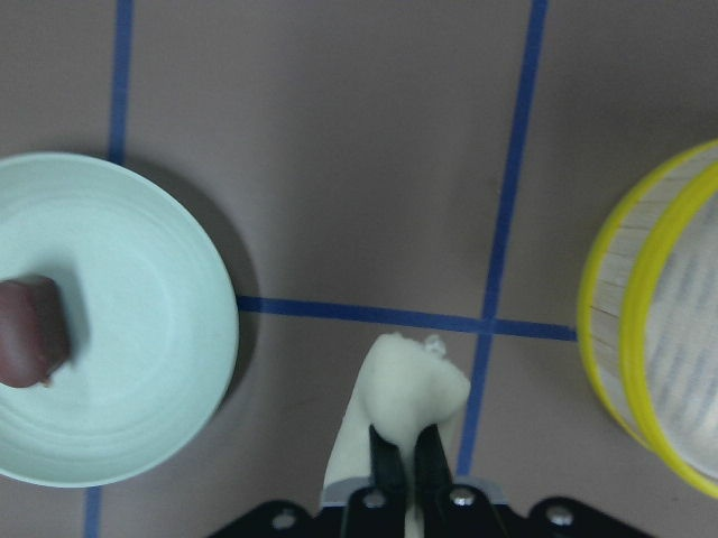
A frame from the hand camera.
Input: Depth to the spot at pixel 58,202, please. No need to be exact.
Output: That's 0.31 m.
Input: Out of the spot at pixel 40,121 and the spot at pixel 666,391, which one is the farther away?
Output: Farther: the spot at pixel 40,121
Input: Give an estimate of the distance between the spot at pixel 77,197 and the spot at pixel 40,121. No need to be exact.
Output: roughly 0.05 m
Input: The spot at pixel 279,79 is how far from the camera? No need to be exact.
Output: The camera is 0.31 m from the spot at pixel 279,79.
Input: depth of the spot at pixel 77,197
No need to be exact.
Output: Its depth is about 0.31 m.
